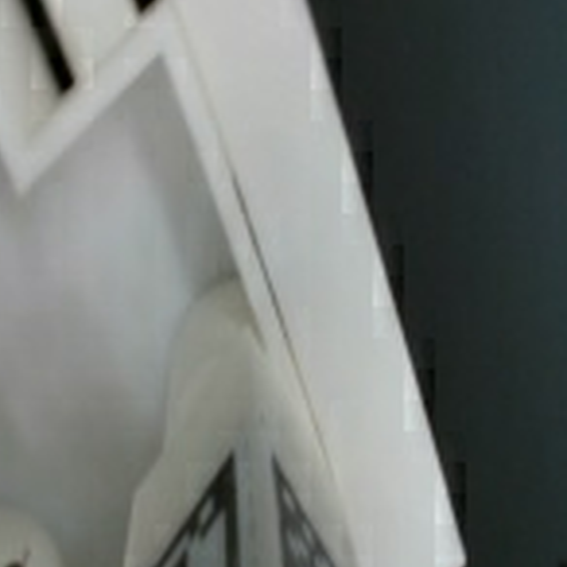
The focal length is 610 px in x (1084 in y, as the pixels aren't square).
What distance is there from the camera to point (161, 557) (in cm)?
10.0

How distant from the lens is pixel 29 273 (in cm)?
14.4

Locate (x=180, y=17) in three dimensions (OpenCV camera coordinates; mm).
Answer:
(-19, -27, 112)

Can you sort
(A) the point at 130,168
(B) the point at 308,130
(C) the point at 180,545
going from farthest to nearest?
(A) the point at 130,168, (B) the point at 308,130, (C) the point at 180,545

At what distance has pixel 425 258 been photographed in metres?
0.157

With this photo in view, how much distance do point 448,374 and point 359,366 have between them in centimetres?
4.4

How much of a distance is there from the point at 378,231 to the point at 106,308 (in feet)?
0.223

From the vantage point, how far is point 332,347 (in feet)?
0.417

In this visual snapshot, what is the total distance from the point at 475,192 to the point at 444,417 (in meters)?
0.035

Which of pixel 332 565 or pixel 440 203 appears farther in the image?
pixel 440 203

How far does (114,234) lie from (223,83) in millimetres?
44

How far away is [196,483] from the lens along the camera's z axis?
105 millimetres

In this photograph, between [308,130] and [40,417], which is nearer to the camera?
[308,130]

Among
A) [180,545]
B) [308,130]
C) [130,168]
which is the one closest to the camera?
[180,545]

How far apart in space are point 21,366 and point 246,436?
7.5cm

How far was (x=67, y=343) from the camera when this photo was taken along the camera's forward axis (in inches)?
5.84

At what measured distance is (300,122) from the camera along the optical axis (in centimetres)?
11.8

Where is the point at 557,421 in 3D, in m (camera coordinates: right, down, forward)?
(0.074, 0.021, 0.170)

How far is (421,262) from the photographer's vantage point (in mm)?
157

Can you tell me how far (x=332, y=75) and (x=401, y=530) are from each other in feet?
0.199

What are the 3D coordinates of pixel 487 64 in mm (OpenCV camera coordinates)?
(48, -29, 149)

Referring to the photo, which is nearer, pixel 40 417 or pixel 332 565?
pixel 332 565

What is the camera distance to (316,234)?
0.122 m
